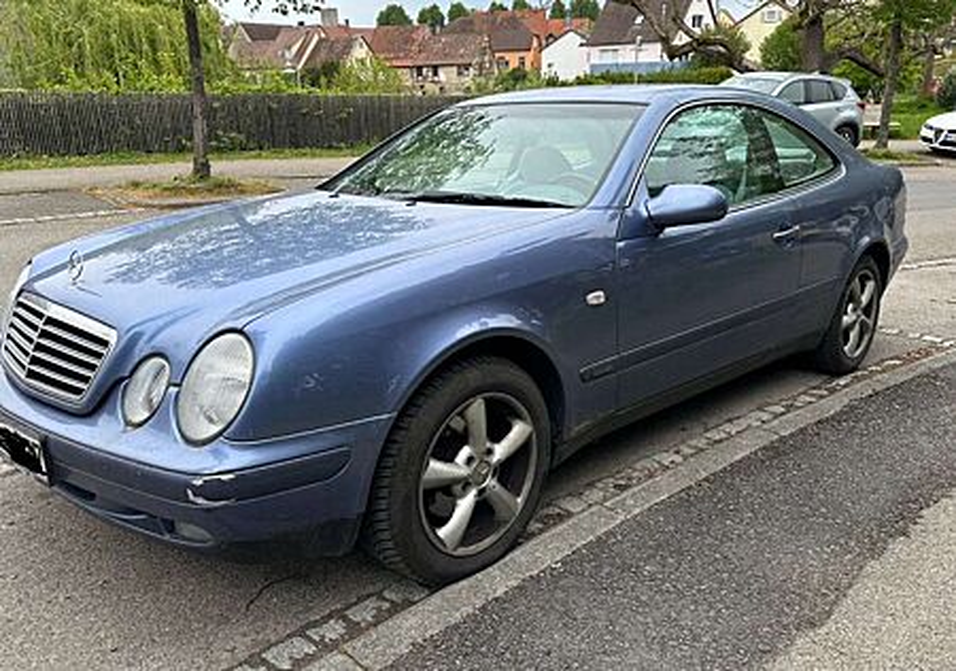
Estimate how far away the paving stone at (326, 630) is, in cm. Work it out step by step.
Edges: (312, 639), (345, 623)
Real size ≈ 10.9 cm
Size in the image = √((345 - 312)² + (639 - 623)²) = 37 px
Focal length ≈ 880 px
Distance = focal length × real size / size in the image = 880 × 10.9 / 37 = 259.2 cm
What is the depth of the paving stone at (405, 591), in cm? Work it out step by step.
Edges: (382, 593), (429, 592)
Real size ≈ 14.9 cm
Size in the image = √((429 - 382)² + (593 - 592)²) = 47 px
Distance = focal length × real size / size in the image = 880 × 14.9 / 47 = 279.0 cm
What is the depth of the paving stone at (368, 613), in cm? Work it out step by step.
Edges: (352, 621), (390, 602)
Real size ≈ 12.9 cm
Size in the image = √((390 - 352)² + (621 - 602)²) = 42 px
Distance = focal length × real size / size in the image = 880 × 12.9 / 42 = 270.3 cm
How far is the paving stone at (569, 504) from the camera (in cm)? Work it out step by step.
Edges: (554, 501), (589, 504)
Real size ≈ 13.5 cm
Size in the image = √((589 - 554)² + (504 - 501)²) = 35 px
Distance = focal length × real size / size in the image = 880 × 13.5 / 35 = 339.4 cm
